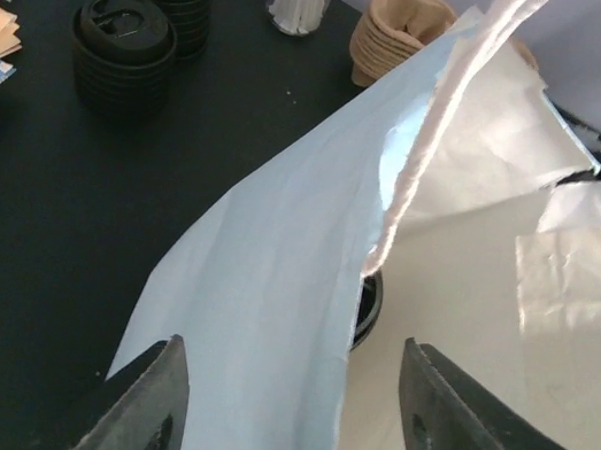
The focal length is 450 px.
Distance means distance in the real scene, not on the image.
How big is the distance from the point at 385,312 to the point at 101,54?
1.001 ft

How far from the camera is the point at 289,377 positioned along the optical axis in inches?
4.42

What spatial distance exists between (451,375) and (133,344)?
0.227 metres

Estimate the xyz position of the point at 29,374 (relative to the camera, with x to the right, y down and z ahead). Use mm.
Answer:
(-191, 106, 314)

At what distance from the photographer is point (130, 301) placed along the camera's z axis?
359mm

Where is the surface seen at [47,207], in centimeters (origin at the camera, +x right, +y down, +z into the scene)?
(-21.1, -1.5, 36.9)

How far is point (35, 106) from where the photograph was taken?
40.5 centimetres

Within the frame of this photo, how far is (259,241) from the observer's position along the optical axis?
7.37 inches

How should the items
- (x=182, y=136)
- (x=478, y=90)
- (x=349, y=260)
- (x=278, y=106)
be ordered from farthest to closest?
1. (x=278, y=106)
2. (x=182, y=136)
3. (x=478, y=90)
4. (x=349, y=260)

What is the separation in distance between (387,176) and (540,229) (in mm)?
158

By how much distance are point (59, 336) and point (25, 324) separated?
2.5 centimetres

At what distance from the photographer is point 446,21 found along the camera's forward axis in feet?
1.714

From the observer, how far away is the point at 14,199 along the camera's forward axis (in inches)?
14.28

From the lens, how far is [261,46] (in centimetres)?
54.1

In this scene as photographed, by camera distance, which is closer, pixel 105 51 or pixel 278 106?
pixel 105 51

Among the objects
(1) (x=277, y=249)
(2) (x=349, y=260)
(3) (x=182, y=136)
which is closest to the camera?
(2) (x=349, y=260)

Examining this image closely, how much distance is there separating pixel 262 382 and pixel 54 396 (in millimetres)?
261

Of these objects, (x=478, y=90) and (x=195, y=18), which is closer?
(x=478, y=90)

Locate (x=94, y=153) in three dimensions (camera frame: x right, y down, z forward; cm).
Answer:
(-18.8, -6.6, 40.5)

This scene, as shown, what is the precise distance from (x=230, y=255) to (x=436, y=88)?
115 mm

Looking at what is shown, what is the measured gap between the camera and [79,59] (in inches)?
14.78

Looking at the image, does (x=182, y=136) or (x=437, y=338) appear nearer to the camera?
(x=437, y=338)

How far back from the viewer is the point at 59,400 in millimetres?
314
